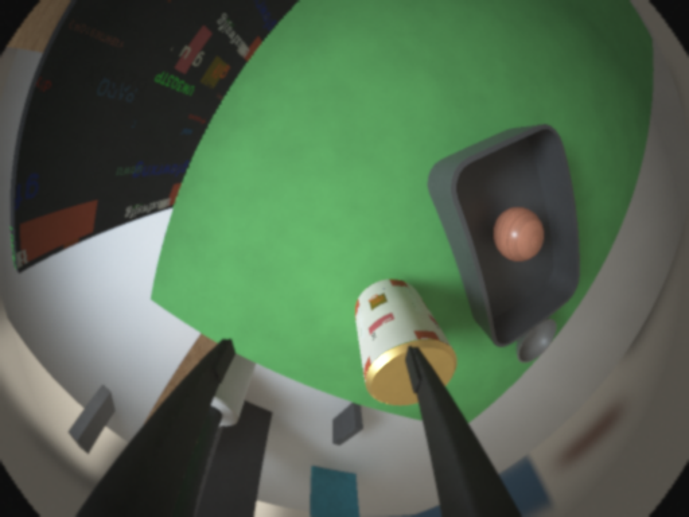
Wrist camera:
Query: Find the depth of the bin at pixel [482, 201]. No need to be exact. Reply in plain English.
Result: 230 millimetres, roughly.
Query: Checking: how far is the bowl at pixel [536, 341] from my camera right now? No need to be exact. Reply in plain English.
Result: Its depth is about 303 millimetres.
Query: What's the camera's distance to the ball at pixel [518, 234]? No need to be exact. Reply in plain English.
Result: The camera is 193 millimetres from the ball at pixel [518, 234].
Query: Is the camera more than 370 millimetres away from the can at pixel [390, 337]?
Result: No
